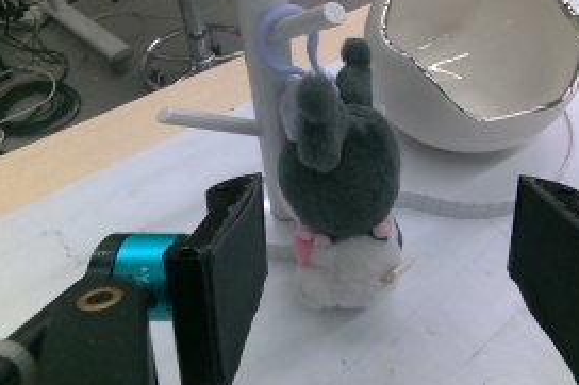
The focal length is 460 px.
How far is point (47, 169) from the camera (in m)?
0.330
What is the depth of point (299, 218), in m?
0.212
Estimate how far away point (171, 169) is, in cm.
31.2
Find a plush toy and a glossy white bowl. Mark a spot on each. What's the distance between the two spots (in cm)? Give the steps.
Plush toy: at (339, 160), depth ≈ 19.0 cm
Glossy white bowl: at (477, 32), depth ≈ 32.5 cm
Offset in the image plane ≈ 13.7 cm
Depth offset = 32.5 - 19.0 = 13.5 cm
Distance = √(offset in the image plane² + depth offset²) = √(13.7² + 13.5²) = 19.2 cm
